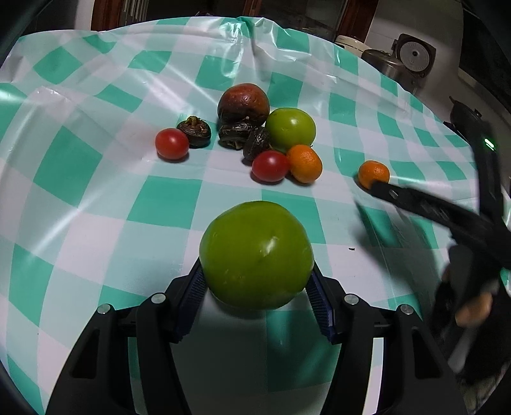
Question: If something struck the green-and-white checked plastic cloth at column 96, row 192 on its right as seen in the photo, would the green-and-white checked plastic cloth at column 96, row 192 move toward the edge or the middle of the frame?
1) the edge 2) the middle
Answer: 1

Question: Were the photo printed and hung upside down on a wall, which of the large green fruit at column 257, row 255 or the orange mandarin at column 305, row 163 would be seen nearer the floor?
1) the large green fruit 2) the orange mandarin
Answer: 2

Question: Suppose you list the objects from nearest to farthest relative to the camera. Is the brown fruit at column 243, row 102 listed later than the large green fruit at column 257, row 255?
1) yes 2) no
Answer: 1

